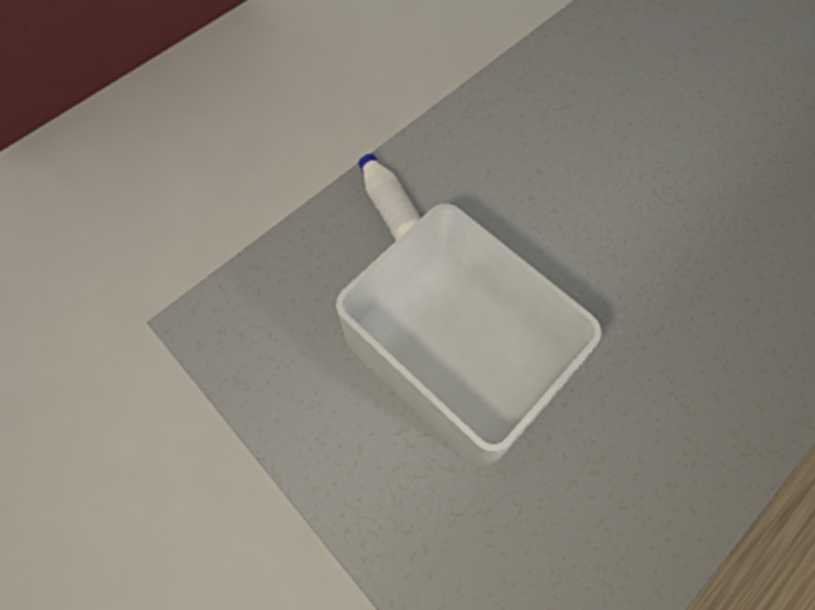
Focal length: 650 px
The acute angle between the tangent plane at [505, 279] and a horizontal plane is 90 degrees.
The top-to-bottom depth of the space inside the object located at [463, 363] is 11.3 centimeters.
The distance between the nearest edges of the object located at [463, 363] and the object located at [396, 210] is 1.8 centimeters.
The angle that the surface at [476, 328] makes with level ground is 0 degrees.
